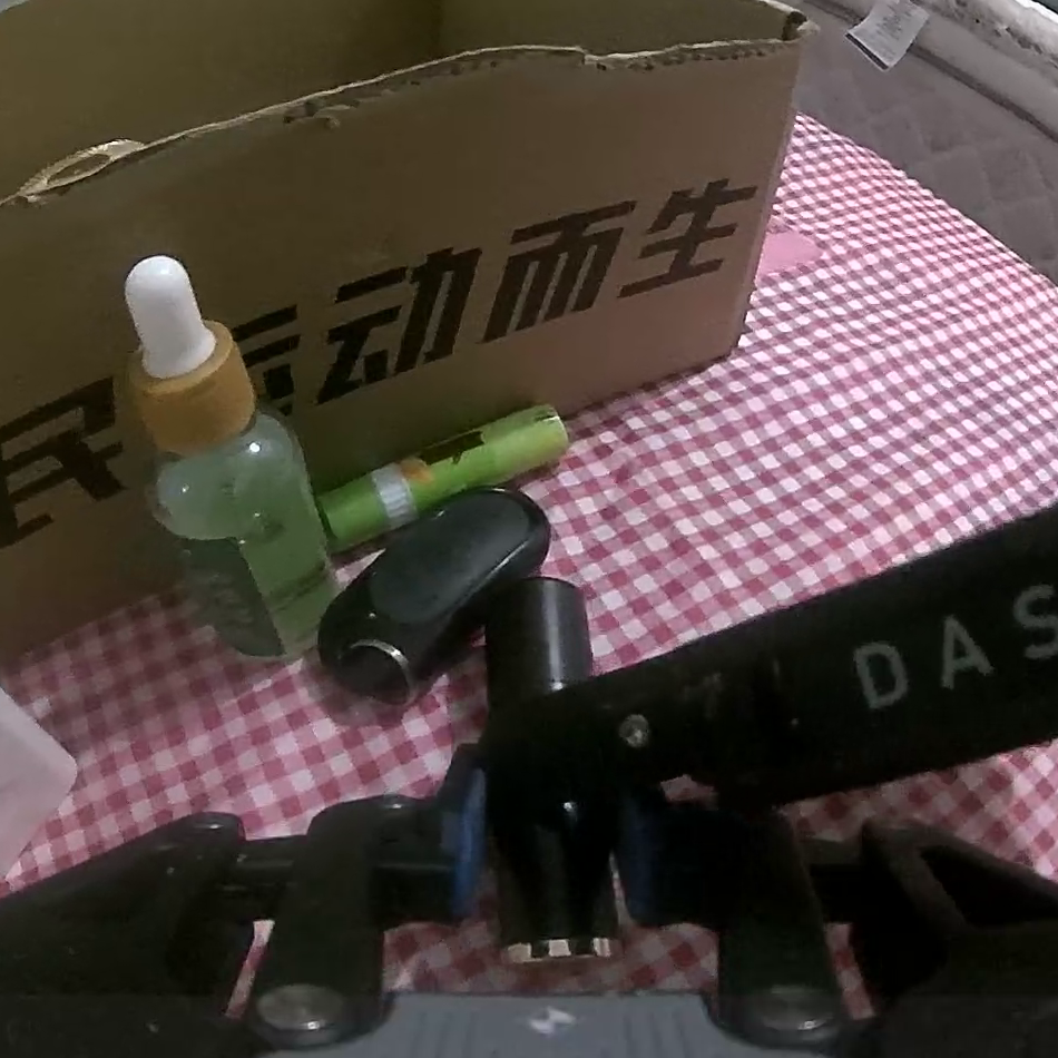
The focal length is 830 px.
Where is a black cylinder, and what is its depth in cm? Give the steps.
Location: (537, 627)
Edge pixels: (486, 647), (590, 635)
Span in pixels = sqrt((590 - 486)**2 + (647 - 635)**2) = 105 px
Real span ~ 2.1 cm
Distance from the camera = focal length * real span / span in pixels = 830 * 2.1 / 105 = 16.6 cm
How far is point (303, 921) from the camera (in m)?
0.074
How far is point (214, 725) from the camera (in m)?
0.177
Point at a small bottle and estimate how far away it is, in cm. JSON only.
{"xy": [234, 491], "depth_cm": 14.7}
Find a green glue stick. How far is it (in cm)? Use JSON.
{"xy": [525, 441], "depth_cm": 21.1}
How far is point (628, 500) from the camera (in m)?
0.217
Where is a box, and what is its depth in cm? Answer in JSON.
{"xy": [462, 165], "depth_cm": 15.0}
